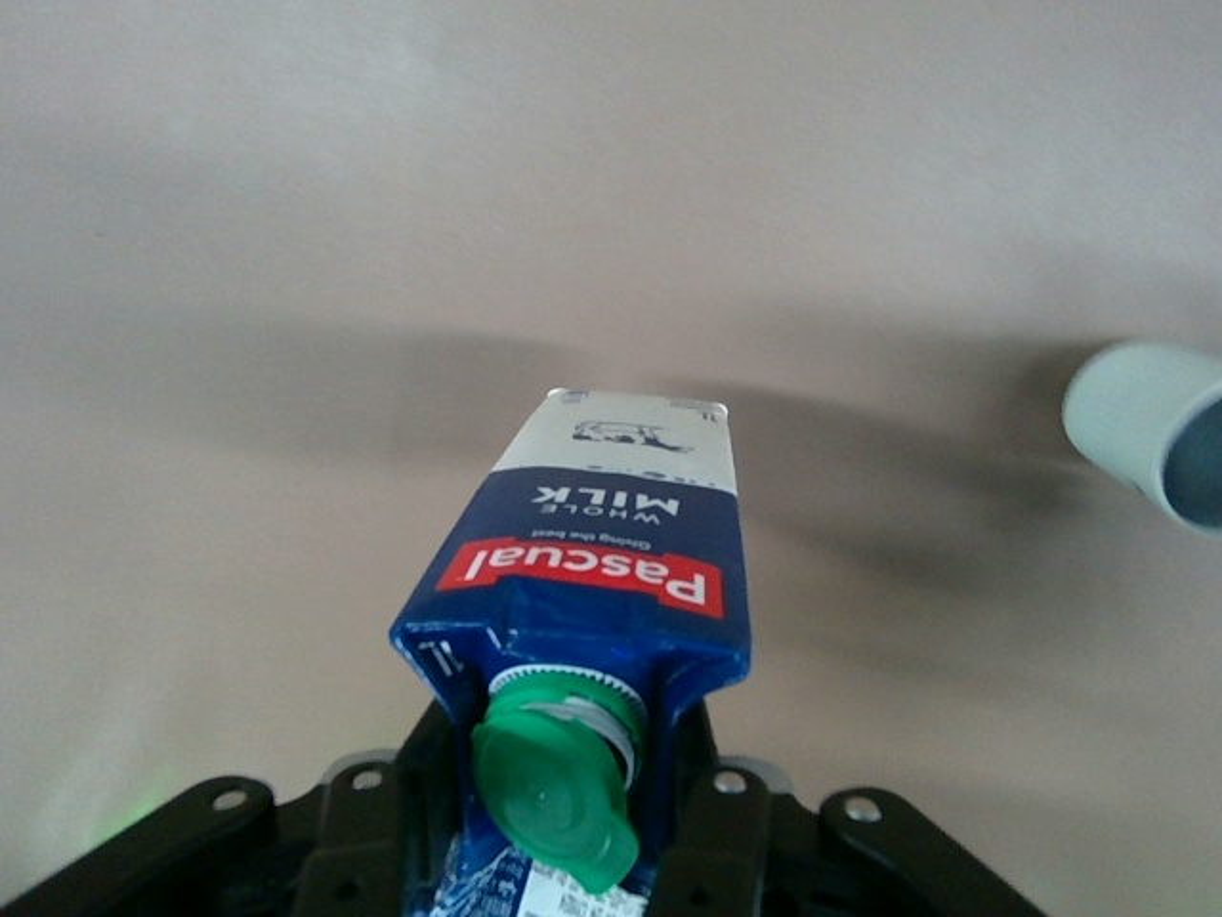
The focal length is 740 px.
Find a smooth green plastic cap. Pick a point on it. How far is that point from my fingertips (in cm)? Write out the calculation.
Where the fingertips would meet: at (570, 746), depth: about 16.4 cm
Smooth green plastic cap: at (548, 782), depth: about 12.5 cm
Forward = object depth - fingertip depth = 12.5 - 16.4 = -3.9 cm
Right of the fingertips: about -0.1 cm
Down from the fingertips: about -0.9 cm
Total distance = sqrt(forward^2 + right^2 + down^2) = sqrt((-3.9)^2 + (-0.1)^2 + (-0.9)^2) = 4.0 cm
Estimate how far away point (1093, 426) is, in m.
0.404
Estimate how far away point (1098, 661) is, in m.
0.500
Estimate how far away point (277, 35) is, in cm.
39.5
